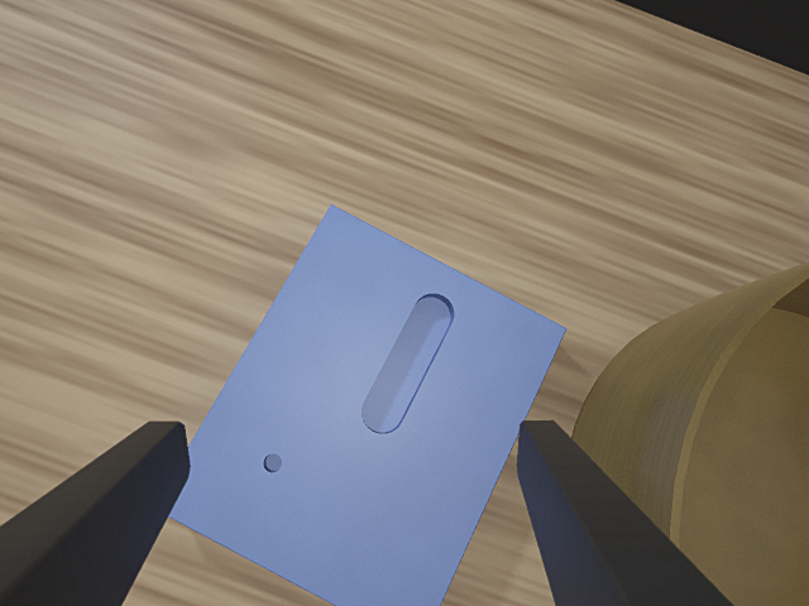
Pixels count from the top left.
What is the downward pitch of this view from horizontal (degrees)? approx. 79°
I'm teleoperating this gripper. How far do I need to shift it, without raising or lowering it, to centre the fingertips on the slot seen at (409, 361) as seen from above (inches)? approx. 1 in
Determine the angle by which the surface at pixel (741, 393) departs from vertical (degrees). approx. 90°
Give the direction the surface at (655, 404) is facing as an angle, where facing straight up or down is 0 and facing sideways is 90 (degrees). approx. 88°
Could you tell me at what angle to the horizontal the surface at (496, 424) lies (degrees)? approx. 0°
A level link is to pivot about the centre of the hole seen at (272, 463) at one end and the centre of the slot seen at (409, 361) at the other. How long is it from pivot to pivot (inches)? approx. 2 in
